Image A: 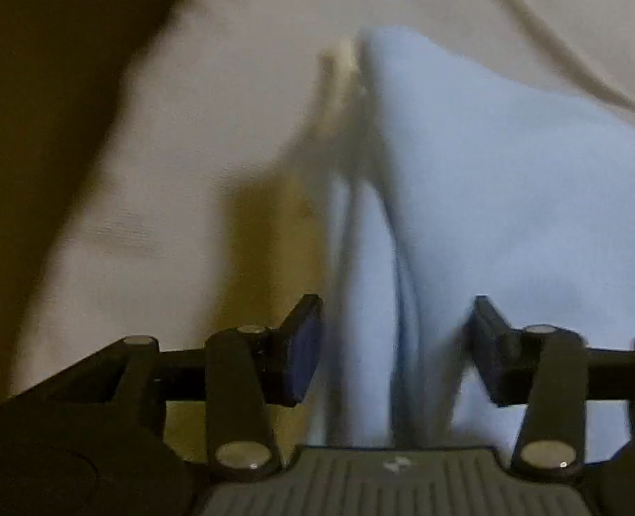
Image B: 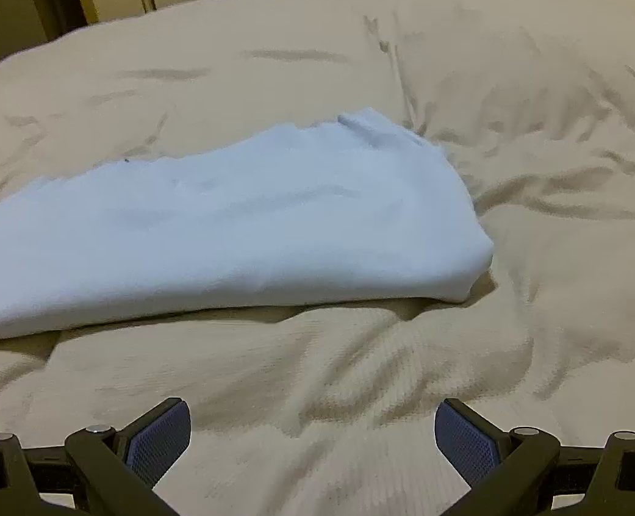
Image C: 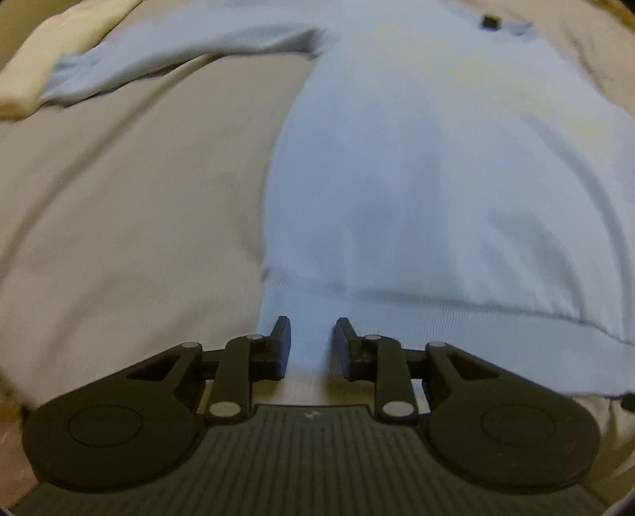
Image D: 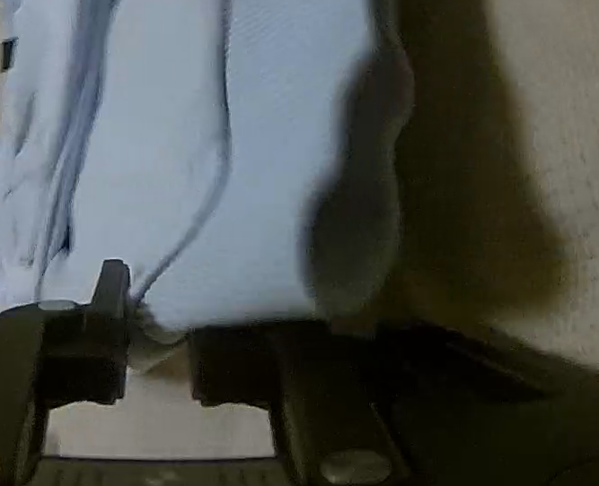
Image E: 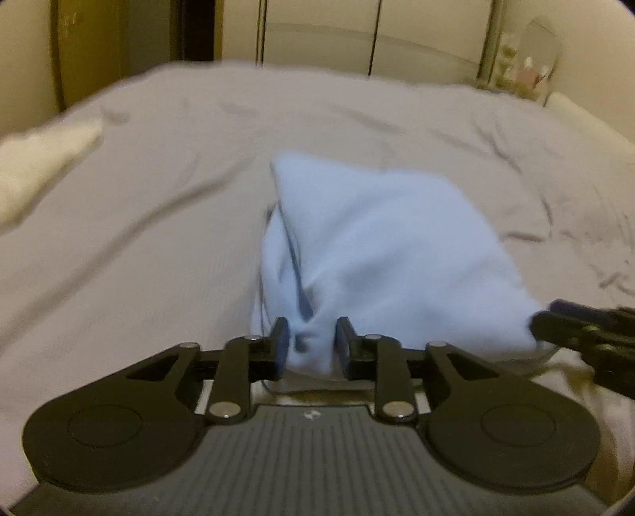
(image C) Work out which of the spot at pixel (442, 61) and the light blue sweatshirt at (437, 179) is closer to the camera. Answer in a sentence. For the spot at pixel (442, 61) versus the light blue sweatshirt at (437, 179), closer to the camera is the light blue sweatshirt at (437, 179).
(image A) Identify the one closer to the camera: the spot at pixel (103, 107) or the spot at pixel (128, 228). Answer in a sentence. Looking at the spot at pixel (103, 107) and the spot at pixel (128, 228), what sits nearer the lens is the spot at pixel (128, 228).
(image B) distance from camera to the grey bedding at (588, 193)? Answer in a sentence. In camera coordinates, the grey bedding at (588, 193) has a depth of 31.4 centimeters.
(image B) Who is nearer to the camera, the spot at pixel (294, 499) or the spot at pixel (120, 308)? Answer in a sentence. For the spot at pixel (294, 499) versus the spot at pixel (120, 308), closer to the camera is the spot at pixel (294, 499).
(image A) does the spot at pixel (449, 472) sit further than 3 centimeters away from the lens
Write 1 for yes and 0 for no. 1
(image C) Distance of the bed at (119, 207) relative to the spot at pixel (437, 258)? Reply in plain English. Straight-line distance, the spot at pixel (437, 258) to the bed at (119, 207): 23.2 centimeters.
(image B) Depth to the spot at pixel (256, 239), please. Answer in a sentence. The spot at pixel (256, 239) lies at roughly 27.9 centimeters from the camera.
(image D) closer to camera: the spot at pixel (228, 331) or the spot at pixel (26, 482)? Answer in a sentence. When the spot at pixel (228, 331) and the spot at pixel (26, 482) are compared by distance to the camera, the closer is the spot at pixel (26, 482).
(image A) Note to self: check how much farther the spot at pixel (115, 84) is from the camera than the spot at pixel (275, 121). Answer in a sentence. Taking the spot at pixel (275, 121) as the reference, the spot at pixel (115, 84) is farther away by 61.3 centimeters.
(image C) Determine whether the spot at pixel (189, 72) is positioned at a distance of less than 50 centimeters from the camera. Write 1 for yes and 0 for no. 1
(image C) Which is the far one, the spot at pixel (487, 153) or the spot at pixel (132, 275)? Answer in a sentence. Between the spot at pixel (487, 153) and the spot at pixel (132, 275), the one lying at greater depth is the spot at pixel (487, 153).
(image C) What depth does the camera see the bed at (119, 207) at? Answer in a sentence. The range from the camera to the bed at (119, 207) is 18.6 centimeters.
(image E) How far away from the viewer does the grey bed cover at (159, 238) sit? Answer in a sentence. The grey bed cover at (159, 238) is at a depth of 22.0 centimeters.
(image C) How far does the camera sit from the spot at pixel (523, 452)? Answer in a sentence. The distance between the lens and the spot at pixel (523, 452) is 3.8 centimeters.
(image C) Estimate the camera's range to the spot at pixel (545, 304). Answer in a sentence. The spot at pixel (545, 304) has a depth from the camera of 17.0 centimeters.
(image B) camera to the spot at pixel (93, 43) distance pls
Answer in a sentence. The range from the camera to the spot at pixel (93, 43) is 93.1 centimeters.
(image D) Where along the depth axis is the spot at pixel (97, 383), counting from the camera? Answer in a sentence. The photo places the spot at pixel (97, 383) at a depth of 9.9 centimeters.
